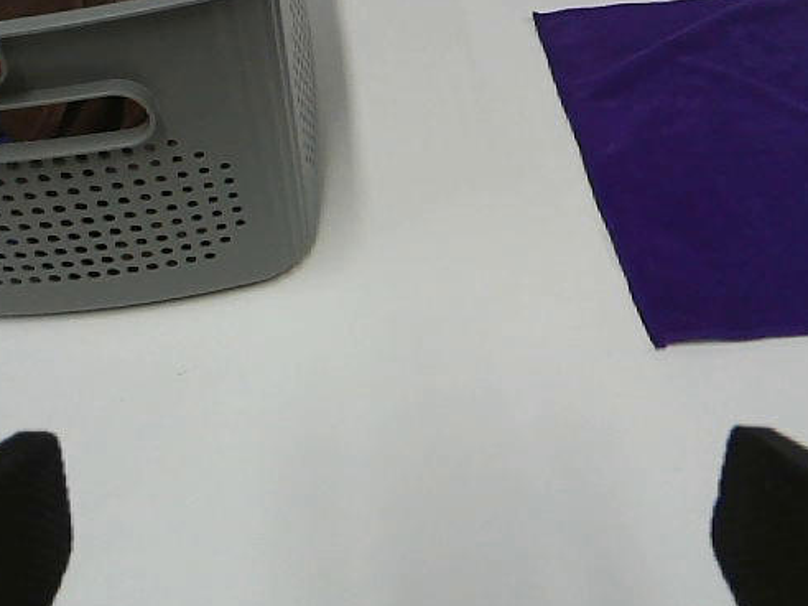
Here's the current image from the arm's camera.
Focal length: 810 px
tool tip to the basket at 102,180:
317 millimeters
